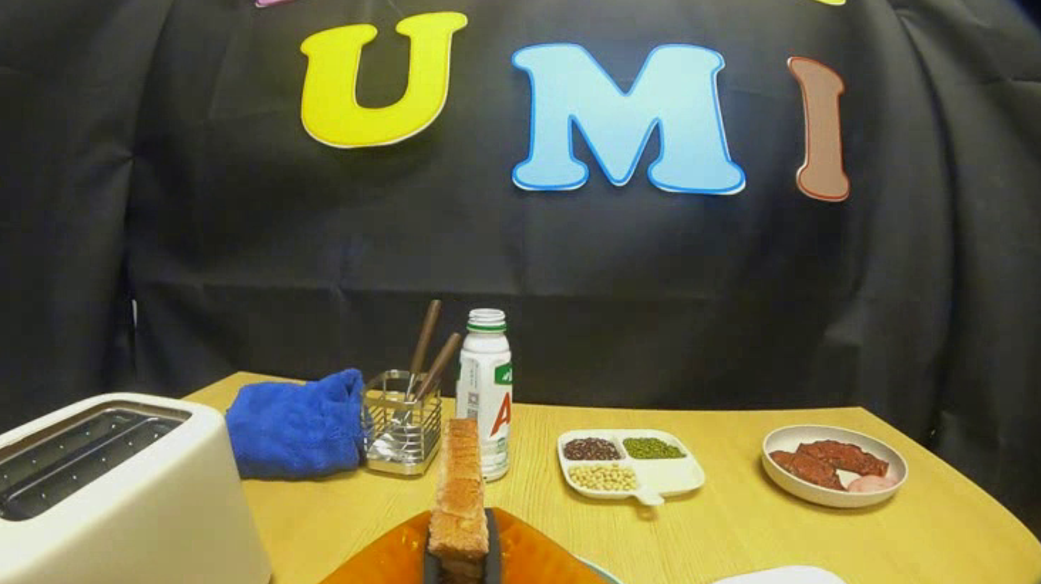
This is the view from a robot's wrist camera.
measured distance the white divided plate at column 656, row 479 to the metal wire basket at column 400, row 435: 288 millimeters
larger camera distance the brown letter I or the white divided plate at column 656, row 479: The brown letter I
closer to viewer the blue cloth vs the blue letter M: The blue cloth
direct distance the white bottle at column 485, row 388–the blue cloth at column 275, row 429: 228 millimeters
